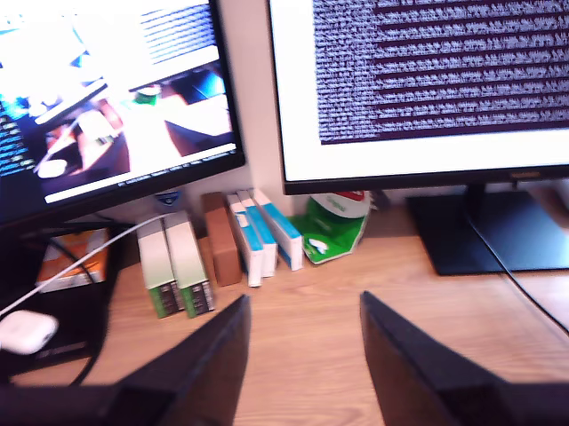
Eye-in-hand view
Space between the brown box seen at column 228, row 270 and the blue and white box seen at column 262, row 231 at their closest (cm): 2.2cm
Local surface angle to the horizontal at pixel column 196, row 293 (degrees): 86 deg
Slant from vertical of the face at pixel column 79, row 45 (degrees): 2 deg
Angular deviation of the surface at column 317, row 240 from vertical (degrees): 82 deg
